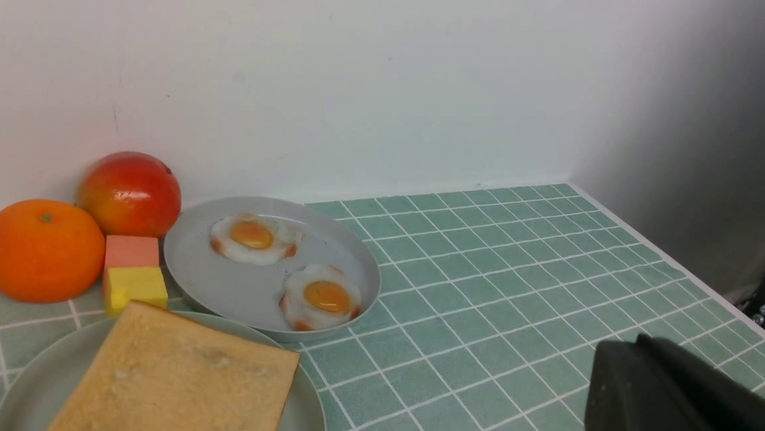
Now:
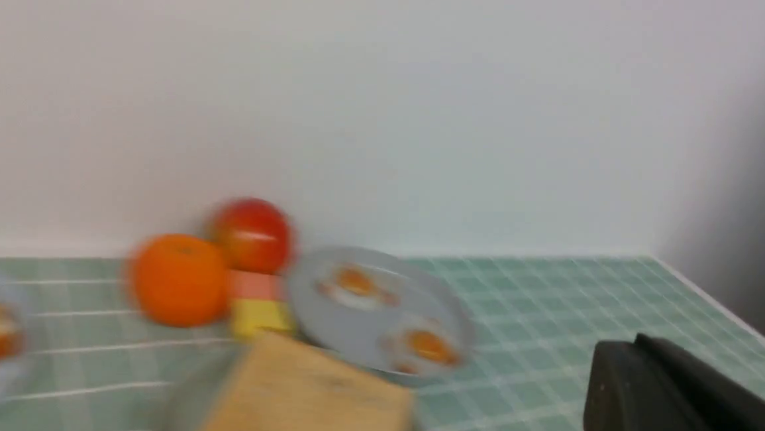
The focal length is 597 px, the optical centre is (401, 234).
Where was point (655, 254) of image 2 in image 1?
[570, 179]
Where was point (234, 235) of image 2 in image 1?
[106, 196]
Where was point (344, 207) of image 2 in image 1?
[235, 155]
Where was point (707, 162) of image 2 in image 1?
[619, 86]
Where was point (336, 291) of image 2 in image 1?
[229, 248]
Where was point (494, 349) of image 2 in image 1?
[402, 293]
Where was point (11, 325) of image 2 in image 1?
out of view
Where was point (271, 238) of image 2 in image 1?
[147, 196]
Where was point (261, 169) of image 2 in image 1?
[131, 119]
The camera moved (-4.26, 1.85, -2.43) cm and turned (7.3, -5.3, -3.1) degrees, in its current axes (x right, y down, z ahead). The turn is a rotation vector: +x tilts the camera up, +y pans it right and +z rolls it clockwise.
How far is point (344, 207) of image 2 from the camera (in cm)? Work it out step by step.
In image 1: (235, 155)
Lens distortion: small
With the camera's turn undone = (235, 155) rotated by (-7.3, 5.3, 3.1) degrees = (297, 225)
Disparity in x = 297 − 344 = -47 px
Pixels from centre = 297 − 401 = -104 px
Depth = (focal length × move right − pixels from centre × move ahead) / disparity = (597 × (-4.26) − (-104) × (-2.43)) / (-47) = (-2543.22 − 252.72) / (-47) = -2795.94 / (-47) = 59.5 cm
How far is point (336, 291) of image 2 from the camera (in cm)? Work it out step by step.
In image 1: (229, 248)
Lens distortion: small
With the camera's turn undone = (229, 248) rotated by (-7.3, 5.3, 3.1) degrees = (284, 316)
Disparity in x = 284 − 336 = -52 px
Pixels from centre = 284 − 401 = -117 px
Depth = (focal length × move right − pixels from centre × move ahead) / disparity = (597 × (-4.26) − (-117) × (-2.43)) / (-52) = (-2543.22 − 284.31) / (-52) = -2827.53 / (-52) = 54.4 cm
